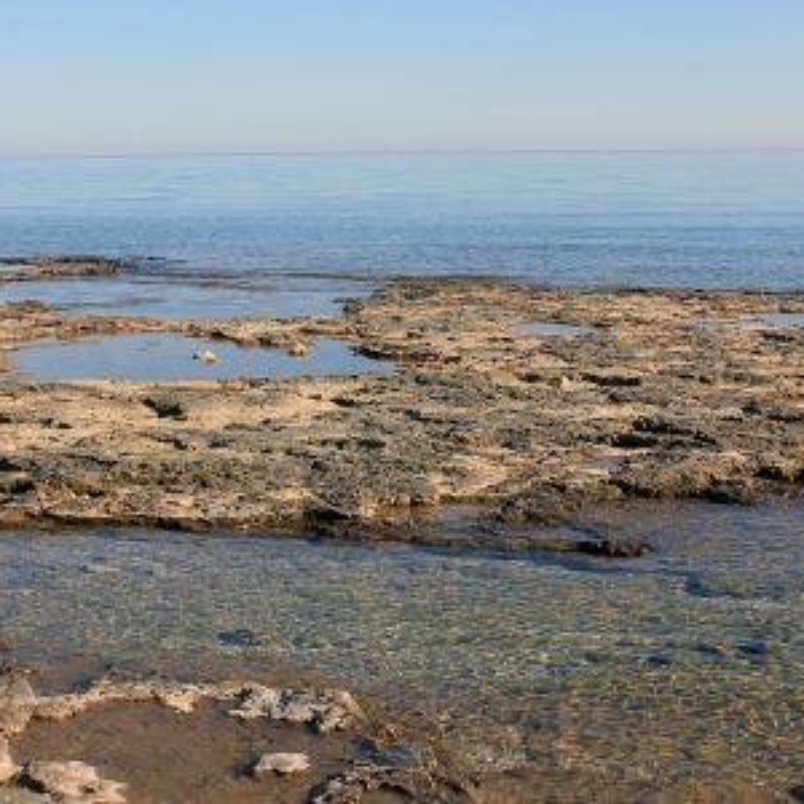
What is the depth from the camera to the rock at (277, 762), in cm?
856.2
